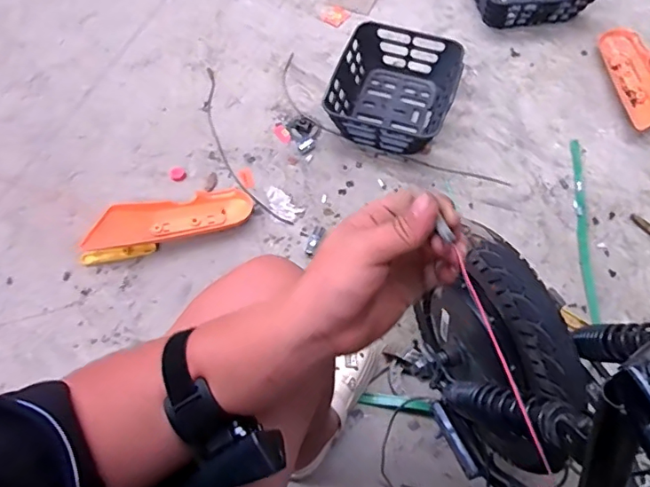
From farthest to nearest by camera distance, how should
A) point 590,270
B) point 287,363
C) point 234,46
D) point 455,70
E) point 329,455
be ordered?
point 234,46, point 455,70, point 590,270, point 329,455, point 287,363

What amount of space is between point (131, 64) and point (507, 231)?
1.093m

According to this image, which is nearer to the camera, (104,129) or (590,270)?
(590,270)

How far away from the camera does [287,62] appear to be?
1412 mm

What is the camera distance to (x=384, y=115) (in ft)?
4.223

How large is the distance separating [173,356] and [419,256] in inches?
7.72

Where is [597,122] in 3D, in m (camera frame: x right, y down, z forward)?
(0.698, -0.309, 1.279)

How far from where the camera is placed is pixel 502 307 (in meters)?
0.610

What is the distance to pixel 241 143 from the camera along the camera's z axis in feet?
4.142

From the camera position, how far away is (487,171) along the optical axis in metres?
1.224

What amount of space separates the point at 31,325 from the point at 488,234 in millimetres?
913

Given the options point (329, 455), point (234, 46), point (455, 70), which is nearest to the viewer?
point (329, 455)

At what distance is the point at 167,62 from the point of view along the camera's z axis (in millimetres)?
1431

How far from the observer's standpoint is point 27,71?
4.553ft

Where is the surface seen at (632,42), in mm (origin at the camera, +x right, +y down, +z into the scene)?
(856, -560, 1388)

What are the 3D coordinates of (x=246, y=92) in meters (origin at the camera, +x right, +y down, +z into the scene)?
(-0.208, -0.401, 1.361)

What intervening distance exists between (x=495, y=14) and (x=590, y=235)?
2.311 feet

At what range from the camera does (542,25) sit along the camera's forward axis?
1.484 meters

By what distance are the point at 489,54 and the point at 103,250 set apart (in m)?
1.124

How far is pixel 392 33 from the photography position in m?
1.331

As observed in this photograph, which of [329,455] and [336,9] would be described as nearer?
[329,455]

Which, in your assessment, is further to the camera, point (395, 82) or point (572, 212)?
point (395, 82)

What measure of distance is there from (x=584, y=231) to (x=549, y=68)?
52.1 centimetres
